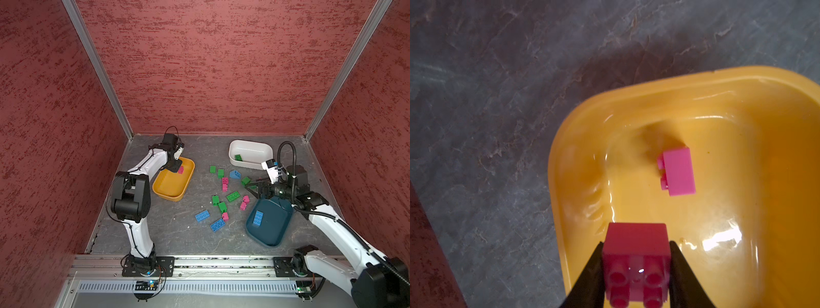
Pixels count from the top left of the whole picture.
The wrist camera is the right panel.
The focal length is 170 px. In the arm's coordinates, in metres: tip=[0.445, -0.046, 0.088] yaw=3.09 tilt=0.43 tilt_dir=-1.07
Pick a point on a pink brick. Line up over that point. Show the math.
Pink brick: pixel (636, 233)
Spot straight below the gripper: (635, 252)
Offset right in the picture ≈ 0.001 m
Offset up in the picture ≈ 0.011 m
Picture right, in the arm's axes = (cos(yaw), sin(yaw)) = (cos(3.09), sin(3.09)) = (-0.999, 0.052)
Picture up, in the arm's axes = (-sin(yaw), cos(yaw)) = (-0.052, -0.999)
Move = offset right · picture right + offset up · picture up = 0.001 · (-0.999, 0.052) + 0.011 · (-0.052, -0.999) = (-0.002, -0.011) m
Target = tip + move = (0.445, -0.046) + (-0.002, -0.011) = (0.443, -0.057) m
Length of the move = √((-0.002)² + (-0.011)²) = 0.011 m
Lined up already (within 0.02 m)? 0.011 < 0.02, so yes
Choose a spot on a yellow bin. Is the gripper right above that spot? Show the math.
Yellow bin: pixel (791, 106)
Spot straight below the gripper: (635, 252)
Offset right in the picture ≈ 0.080 m
Offset up in the picture ≈ 0.073 m
Picture right, in the arm's axes = (cos(yaw), sin(yaw)) = (cos(3.09), sin(3.09)) = (-0.999, 0.052)
Picture up, in the arm's axes = (-sin(yaw), cos(yaw)) = (-0.052, -0.999)
Move = offset right · picture right + offset up · picture up = 0.080 · (-0.999, 0.052) + 0.073 · (-0.052, -0.999) = (-0.084, -0.069) m
Target = tip + move = (0.445, -0.046) + (-0.084, -0.069) = (0.361, -0.115) m
Length of the move = √((-0.084)² + (-0.069)²) = 0.109 m
Lined up (within 0.02 m)? 0.109 ≥ 0.02, so no
